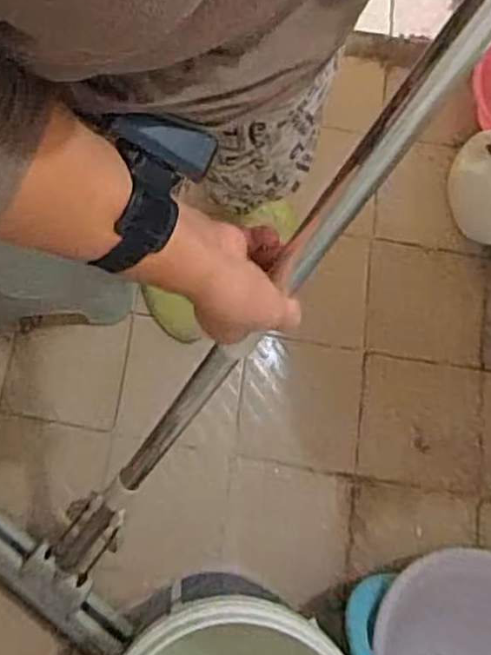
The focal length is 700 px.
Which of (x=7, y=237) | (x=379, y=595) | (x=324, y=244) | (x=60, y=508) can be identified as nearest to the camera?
(x=7, y=237)

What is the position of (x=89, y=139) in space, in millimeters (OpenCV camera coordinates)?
(-87, -105, 369)

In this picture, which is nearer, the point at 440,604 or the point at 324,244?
the point at 324,244

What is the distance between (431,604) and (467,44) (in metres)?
1.036

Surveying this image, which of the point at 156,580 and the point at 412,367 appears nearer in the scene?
the point at 156,580

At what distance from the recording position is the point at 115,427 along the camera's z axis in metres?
1.224

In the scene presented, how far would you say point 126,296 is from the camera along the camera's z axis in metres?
1.215

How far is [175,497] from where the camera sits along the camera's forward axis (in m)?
1.201

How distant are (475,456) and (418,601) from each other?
24.8cm

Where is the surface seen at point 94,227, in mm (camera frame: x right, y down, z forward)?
(-86, -58, 387)

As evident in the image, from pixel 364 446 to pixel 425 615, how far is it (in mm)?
246

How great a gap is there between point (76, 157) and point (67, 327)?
2.908ft

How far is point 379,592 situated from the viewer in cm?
109.2

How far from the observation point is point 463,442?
1.295 metres

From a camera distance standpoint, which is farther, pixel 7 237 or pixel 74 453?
pixel 74 453

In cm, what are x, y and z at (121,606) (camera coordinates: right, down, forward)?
(-19.2, 39.8, 112.7)

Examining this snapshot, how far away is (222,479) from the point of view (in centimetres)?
123.3

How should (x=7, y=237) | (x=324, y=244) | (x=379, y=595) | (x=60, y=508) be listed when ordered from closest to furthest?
(x=7, y=237)
(x=324, y=244)
(x=379, y=595)
(x=60, y=508)

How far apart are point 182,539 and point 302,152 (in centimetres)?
70.0

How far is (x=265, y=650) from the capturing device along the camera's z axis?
3.909 ft

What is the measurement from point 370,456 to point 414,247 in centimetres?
37.3

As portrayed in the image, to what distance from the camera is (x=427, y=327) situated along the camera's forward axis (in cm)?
131.1

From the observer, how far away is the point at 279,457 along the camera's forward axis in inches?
49.51
